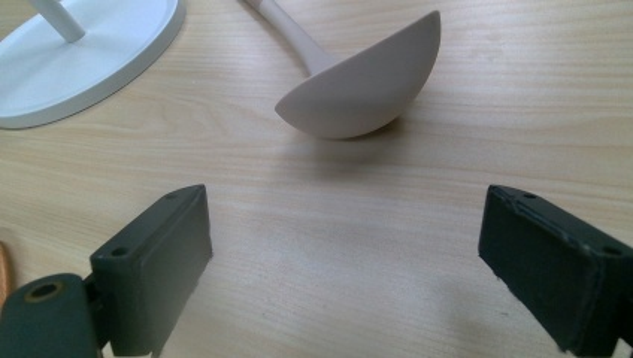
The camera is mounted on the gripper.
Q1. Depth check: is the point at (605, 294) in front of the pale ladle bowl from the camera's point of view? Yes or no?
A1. Yes

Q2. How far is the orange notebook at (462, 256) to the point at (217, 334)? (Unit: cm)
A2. Orange notebook not visible

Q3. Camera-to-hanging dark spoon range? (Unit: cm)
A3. Not in frame

